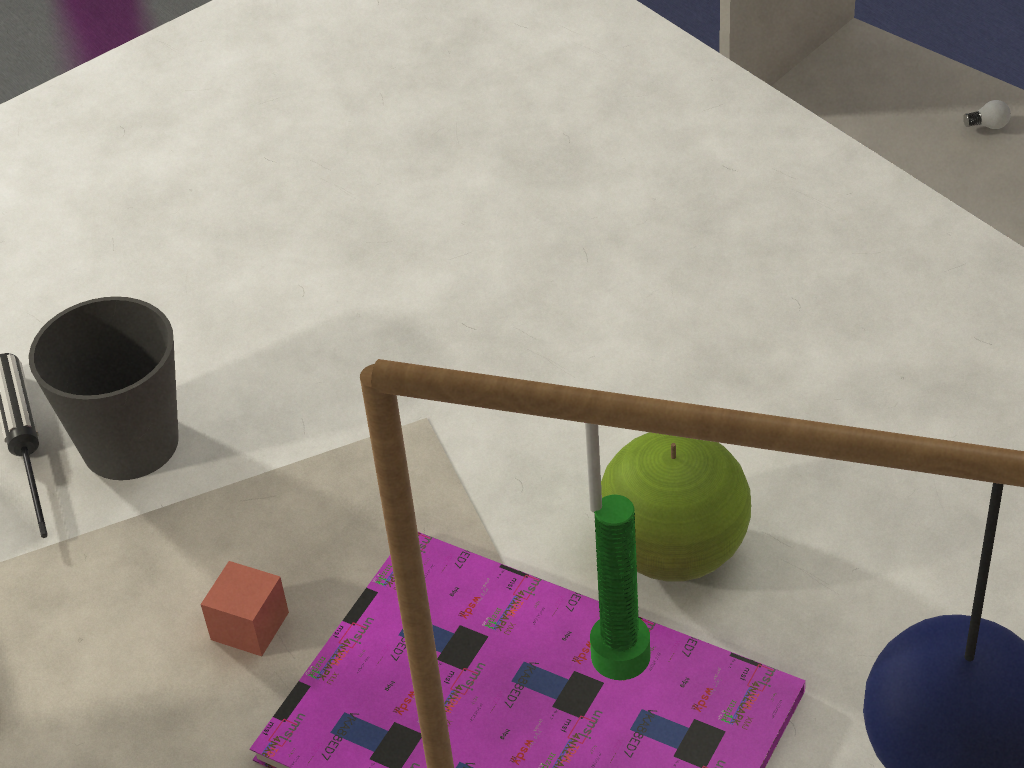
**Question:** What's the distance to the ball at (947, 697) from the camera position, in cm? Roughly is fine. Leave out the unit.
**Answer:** 58

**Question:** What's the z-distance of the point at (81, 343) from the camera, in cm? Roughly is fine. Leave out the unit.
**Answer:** 118

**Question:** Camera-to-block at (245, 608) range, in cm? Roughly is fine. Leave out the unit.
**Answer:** 107

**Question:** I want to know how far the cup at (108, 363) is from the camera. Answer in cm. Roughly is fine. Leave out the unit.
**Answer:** 119

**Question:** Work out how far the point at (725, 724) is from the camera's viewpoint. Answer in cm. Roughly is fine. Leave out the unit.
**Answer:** 102

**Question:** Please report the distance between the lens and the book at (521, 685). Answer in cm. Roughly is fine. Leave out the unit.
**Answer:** 105

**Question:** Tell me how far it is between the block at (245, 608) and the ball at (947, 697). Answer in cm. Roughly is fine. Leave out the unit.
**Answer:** 56

